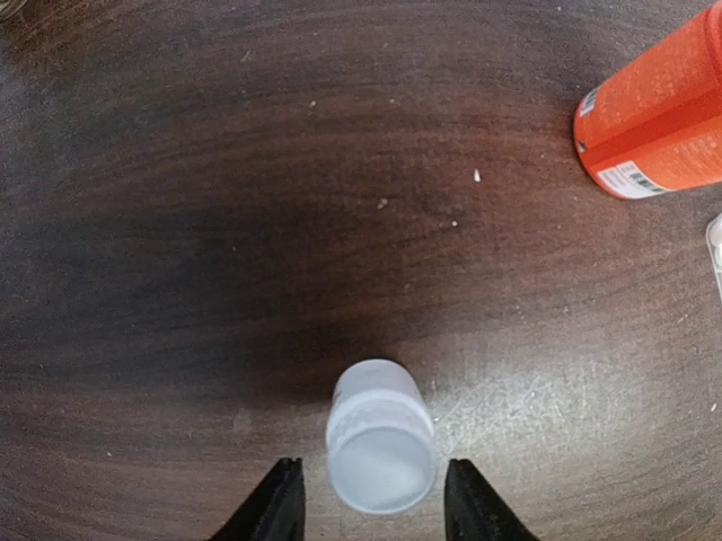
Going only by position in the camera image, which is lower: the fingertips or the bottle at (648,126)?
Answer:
the fingertips
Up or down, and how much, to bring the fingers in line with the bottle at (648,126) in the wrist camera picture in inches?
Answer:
up 3.7 inches
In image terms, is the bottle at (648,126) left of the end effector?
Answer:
nope
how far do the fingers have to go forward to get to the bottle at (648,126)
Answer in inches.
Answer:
1.8 inches
